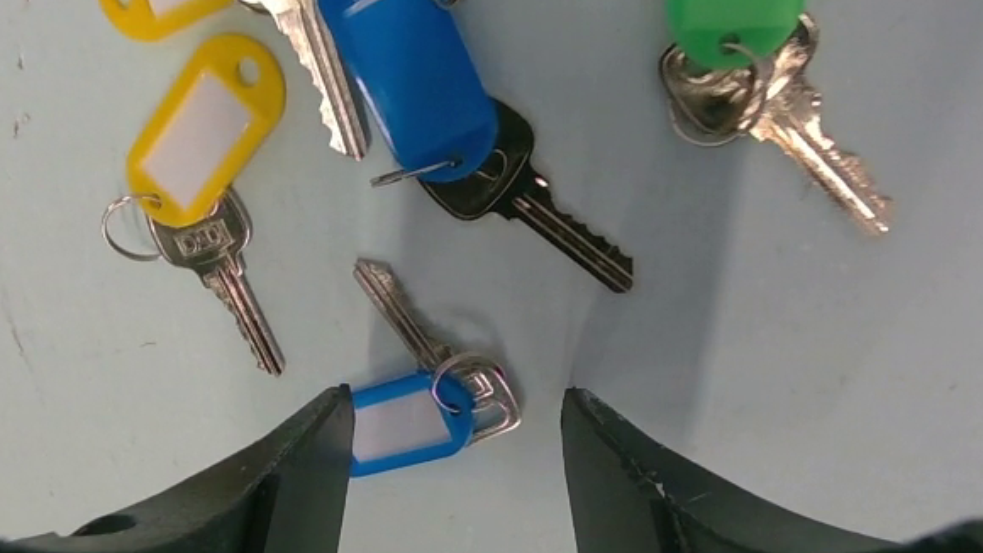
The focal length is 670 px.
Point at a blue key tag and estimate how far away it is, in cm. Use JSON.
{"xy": [404, 50], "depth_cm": 12.4}
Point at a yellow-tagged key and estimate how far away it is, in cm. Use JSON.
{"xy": [222, 107], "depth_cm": 14.2}
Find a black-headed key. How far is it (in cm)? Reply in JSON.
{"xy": [509, 189], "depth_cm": 13.6}
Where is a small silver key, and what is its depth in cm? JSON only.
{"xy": [207, 248], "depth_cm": 16.0}
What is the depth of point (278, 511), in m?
0.088
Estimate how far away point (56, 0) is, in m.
0.146
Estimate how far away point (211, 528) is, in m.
0.073
